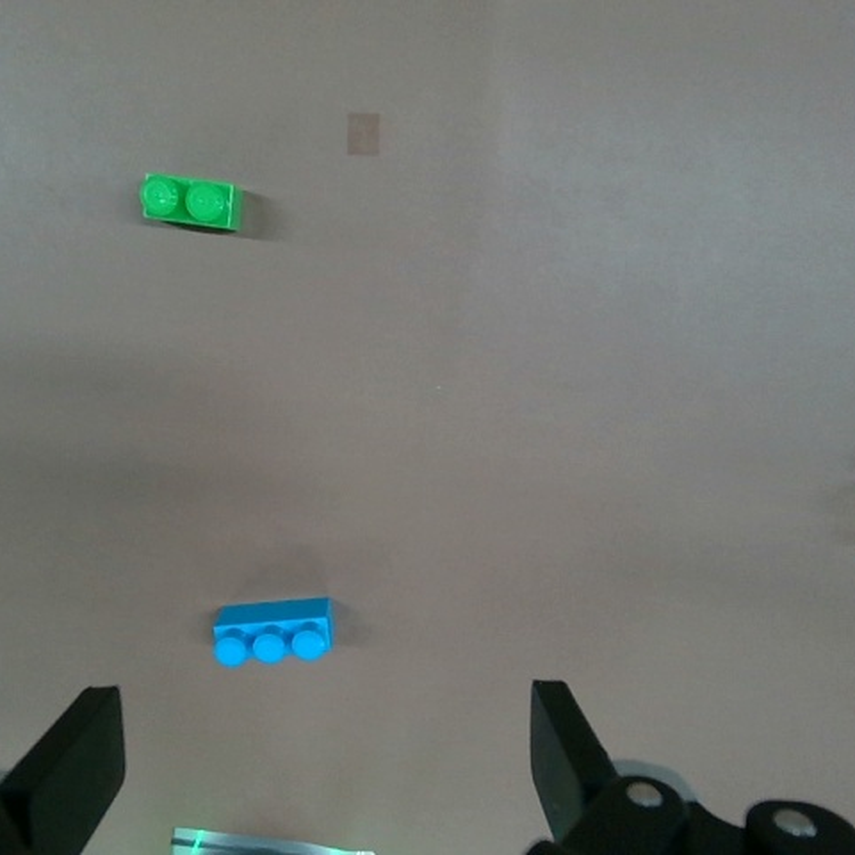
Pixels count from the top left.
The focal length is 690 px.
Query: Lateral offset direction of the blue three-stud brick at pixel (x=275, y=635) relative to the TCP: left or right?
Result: Left
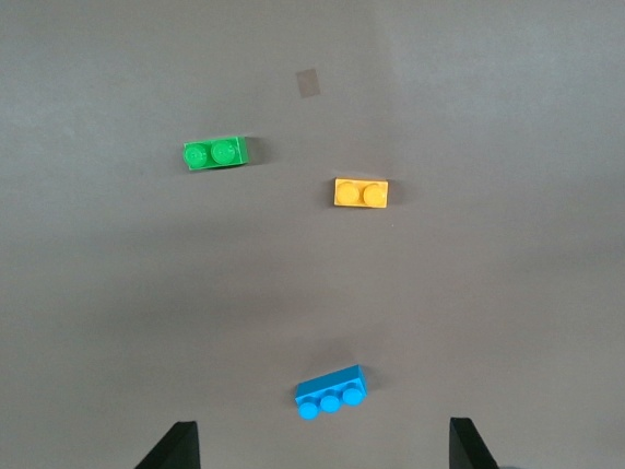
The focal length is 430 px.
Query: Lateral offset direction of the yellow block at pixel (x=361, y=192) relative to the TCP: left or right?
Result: Right
